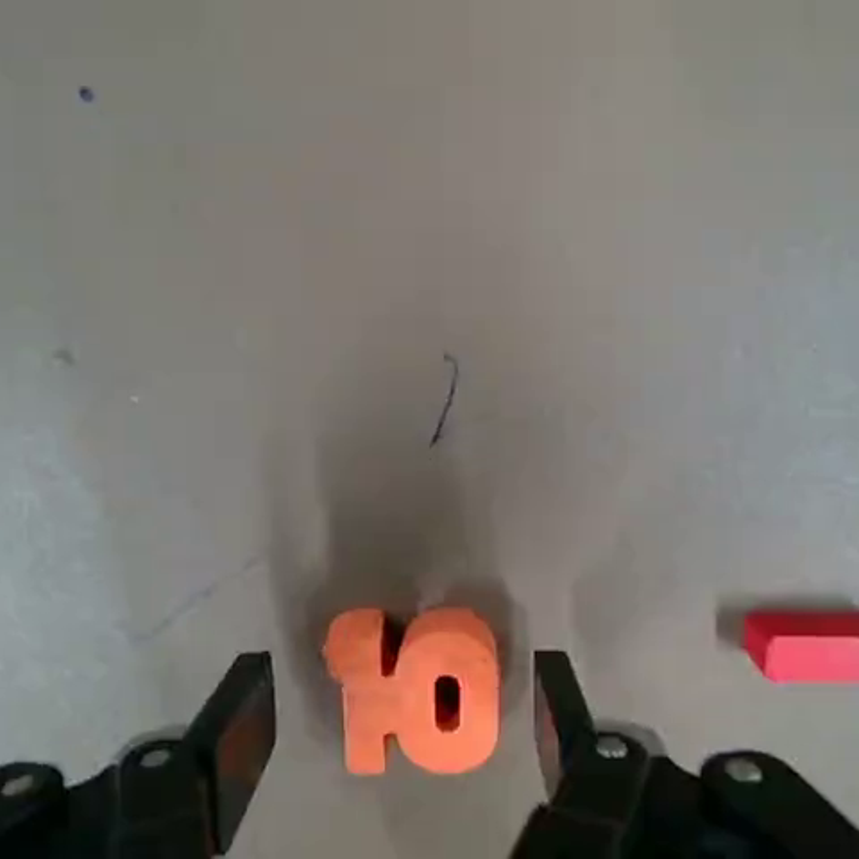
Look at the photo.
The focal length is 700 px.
**Question:** Alignment to the red block at (795, 645), two components please: lateral and vertical.
(A) left by 88 mm and up by 6 mm (B) right by 88 mm and up by 6 mm
**Answer:** (B) right by 88 mm and up by 6 mm

**Question:** Estimate how far from the lens the red block at (795, 645) is.
(A) 156 mm (B) 94 mm
**Answer:** (A) 156 mm

